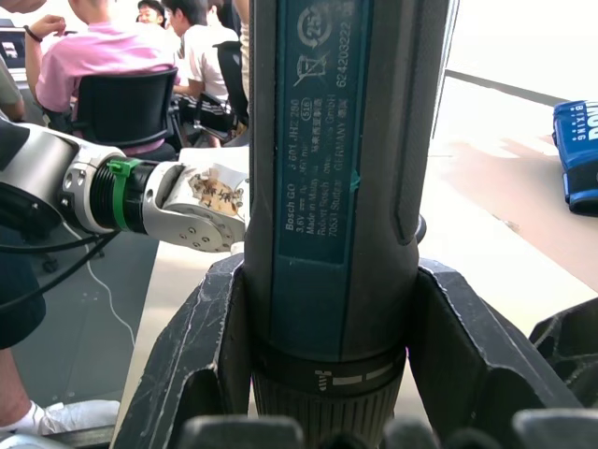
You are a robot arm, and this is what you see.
Give an estimate of the distance between the spot at <407, 60> and the spot at <298, 300>.
A: 5 cm B: 8 cm C: 13 cm
A

3 cm — is the spot at <298, 300> closer than that to the camera?
A: Yes B: No
B

Find the distance between the spot at <271, 106> and the spot at <380, 162>. Round it.
2 cm.

How far away does the spot at <481, 159> sit from the point where this was shot?
A: 120 cm B: 33 cm C: 63 cm
C

From where this photo was taken, how far away is the spot at <407, 60>?
A: 4 cm B: 6 cm
B

Is the spot at <415, 127> more distant from the camera than 11 cm?
A: Yes B: No
B

